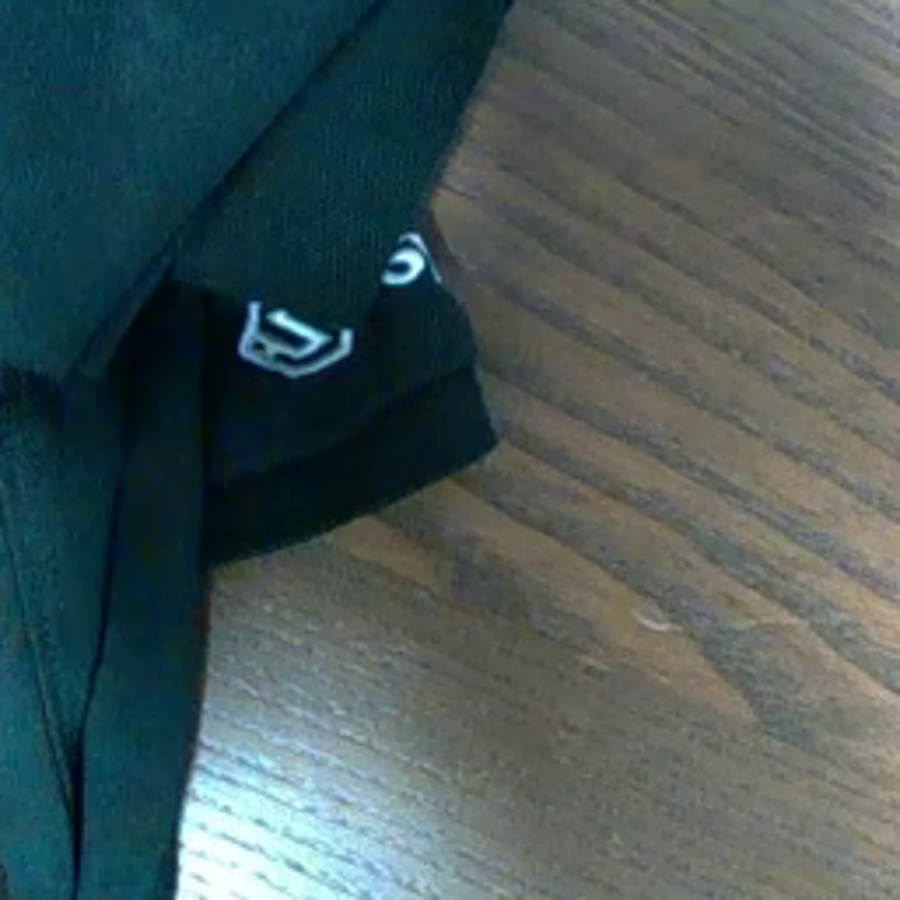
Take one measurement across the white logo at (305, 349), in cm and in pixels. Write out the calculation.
Physical size ~ 1.5 cm
Edges: (246, 331), (339, 360)
Size in the image = sqrt((339 - 246)**2 + (360 - 331)**2) = 97 px
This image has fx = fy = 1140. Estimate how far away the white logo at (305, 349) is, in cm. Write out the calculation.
Depth = focal length * physical size / size in the image = 1140 * 1.5 / 97 = 17.6 cm
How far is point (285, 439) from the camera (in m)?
0.176
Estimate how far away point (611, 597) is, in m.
0.198
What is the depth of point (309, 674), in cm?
18.7
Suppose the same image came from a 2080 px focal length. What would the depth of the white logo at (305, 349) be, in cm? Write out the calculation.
Depth = focal length * physical size / size in the image = 2080 * 1.5 / 97 = 32.2 cm
